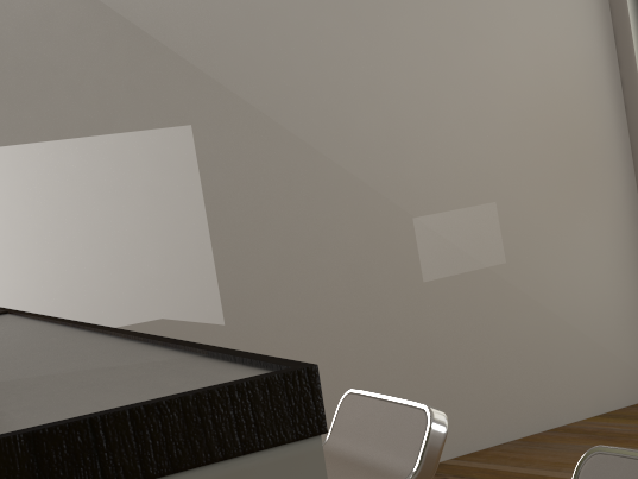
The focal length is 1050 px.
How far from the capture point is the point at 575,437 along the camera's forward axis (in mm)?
4856

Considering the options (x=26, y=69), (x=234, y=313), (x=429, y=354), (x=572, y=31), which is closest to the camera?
(x=26, y=69)

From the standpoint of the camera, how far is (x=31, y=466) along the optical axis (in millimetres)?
725

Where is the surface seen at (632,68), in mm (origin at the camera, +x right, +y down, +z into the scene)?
(1596, -870, 5253)

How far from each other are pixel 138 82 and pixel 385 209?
1235 mm

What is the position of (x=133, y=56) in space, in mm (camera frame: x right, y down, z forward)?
(-751, -744, 4298)

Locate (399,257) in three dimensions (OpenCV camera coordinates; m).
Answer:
(0.37, 0.08, 4.77)

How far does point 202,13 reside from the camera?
442cm

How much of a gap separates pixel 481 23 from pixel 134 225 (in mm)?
1948

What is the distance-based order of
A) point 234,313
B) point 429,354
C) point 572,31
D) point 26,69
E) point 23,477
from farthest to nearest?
point 572,31, point 429,354, point 234,313, point 26,69, point 23,477

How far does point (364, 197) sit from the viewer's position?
471 cm

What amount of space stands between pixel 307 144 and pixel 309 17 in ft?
1.86

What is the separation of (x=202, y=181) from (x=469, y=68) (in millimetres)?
1443

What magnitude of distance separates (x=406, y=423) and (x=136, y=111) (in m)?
2.62

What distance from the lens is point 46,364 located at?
1141 millimetres

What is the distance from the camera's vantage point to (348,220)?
4.67 m

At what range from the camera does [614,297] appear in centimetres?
528

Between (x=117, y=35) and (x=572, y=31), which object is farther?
(x=572, y=31)

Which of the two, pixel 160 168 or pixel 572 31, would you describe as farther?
pixel 572 31

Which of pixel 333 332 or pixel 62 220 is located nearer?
pixel 62 220

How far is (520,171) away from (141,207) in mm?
1872

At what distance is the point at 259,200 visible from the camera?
4506mm

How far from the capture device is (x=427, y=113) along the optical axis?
4.86 metres
